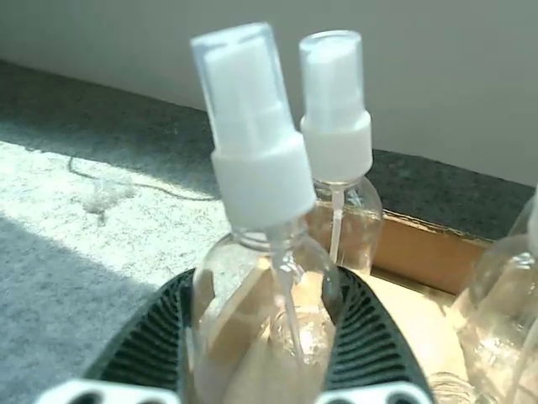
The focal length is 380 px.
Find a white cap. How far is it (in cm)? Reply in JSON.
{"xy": [334, 124], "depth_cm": 11.1}
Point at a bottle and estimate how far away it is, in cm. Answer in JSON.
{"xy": [345, 220], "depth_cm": 13.5}
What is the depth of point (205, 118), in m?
0.384
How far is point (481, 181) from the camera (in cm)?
30.8
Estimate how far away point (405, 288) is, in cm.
21.8
